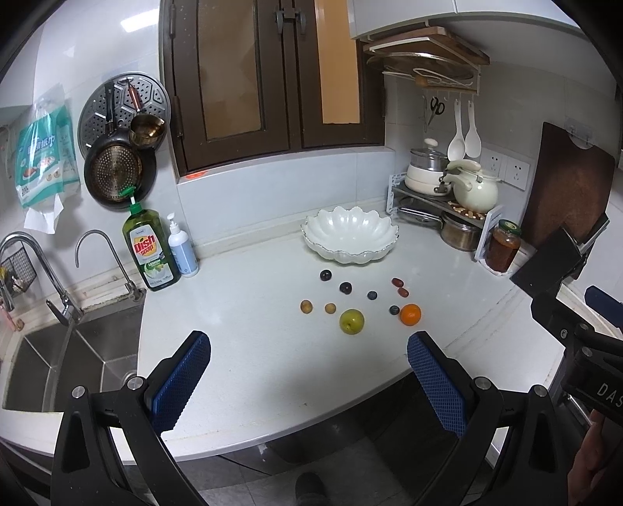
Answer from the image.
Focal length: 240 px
closer to viewer the white scalloped bowl vs the white worktop:
the white worktop
estimated depth of the green apple:
17.2 inches
the green apple measured width:
1.9 inches
the orange distance from lens:
17.6 inches
